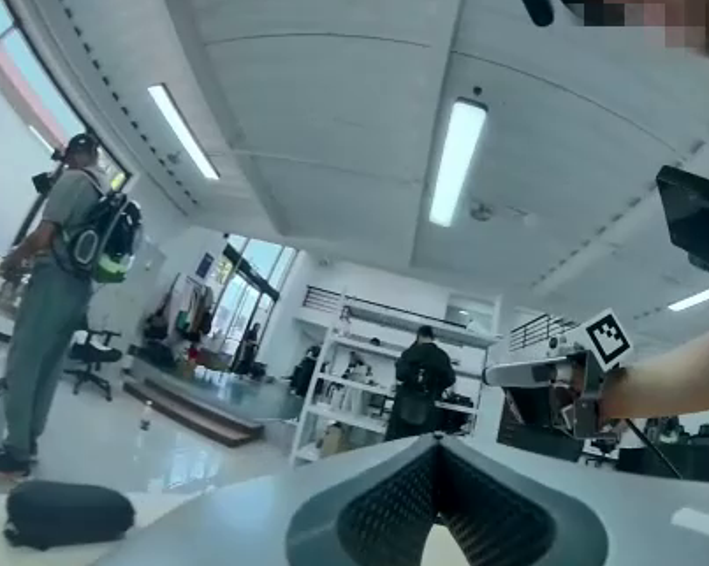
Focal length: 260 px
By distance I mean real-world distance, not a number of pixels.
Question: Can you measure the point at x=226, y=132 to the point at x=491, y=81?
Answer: roughly 2.38 m

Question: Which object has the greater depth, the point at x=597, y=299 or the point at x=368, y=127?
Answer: the point at x=597, y=299

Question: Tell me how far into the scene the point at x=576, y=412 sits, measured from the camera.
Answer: roughly 0.22 m

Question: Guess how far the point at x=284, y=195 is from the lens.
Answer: roughly 3.38 m

